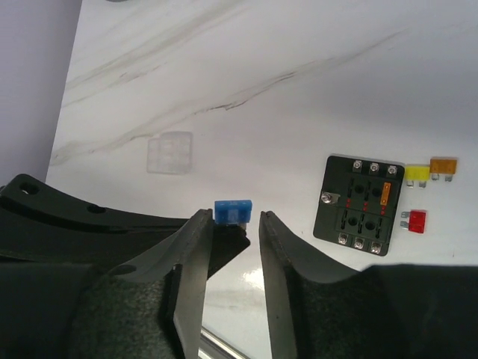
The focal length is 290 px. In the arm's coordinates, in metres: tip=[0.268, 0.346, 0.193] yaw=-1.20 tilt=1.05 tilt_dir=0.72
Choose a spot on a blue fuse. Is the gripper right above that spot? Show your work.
Blue fuse: at (229, 212)
Where the gripper would land: (229, 217)
Error right in the image: about 0.003 m
Error up in the image: about 0.002 m
Image right, in the arm's axes = (cos(yaw), sin(yaw)) = (cos(-1.20), sin(-1.20)) = (0.362, -0.932)
Image up, in the arm's axes = (-sin(yaw), cos(yaw)) = (0.932, 0.362)
Move = error right * image right + error up * image up = 0.003 * (0.362, -0.932) + 0.002 * (0.932, 0.362) = (0.003, -0.002) m
Target = tip + move = (0.268, 0.346) + (0.003, -0.002) = (0.271, 0.344) m
Length of the move = sqrt(0.003^2 + (-0.002)^2) = 0.004 m
Lined up (within 0.02 m)? 0.004 < 0.02, so yes
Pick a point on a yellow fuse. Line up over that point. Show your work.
Yellow fuse: at (419, 173)
Where the gripper would land: (229, 217)
Error right in the image: about 0.085 m
Error up in the image: about 0.033 m
Image right, in the arm's axes = (cos(yaw), sin(yaw)) = (cos(-1.20), sin(-1.20)) = (0.362, -0.932)
Image up, in the arm's axes = (-sin(yaw), cos(yaw)) = (0.932, 0.362)
Move = error right * image right + error up * image up = 0.085 * (0.362, -0.932) + 0.033 * (0.932, 0.362) = (0.062, -0.067) m
Target = tip + move = (0.268, 0.346) + (0.062, -0.067) = (0.330, 0.279) m
Length of the move = sqrt(0.062^2 + (-0.067)^2) = 0.091 m
Already lined up (within 0.02 m)? 0.091 >= 0.02, so no
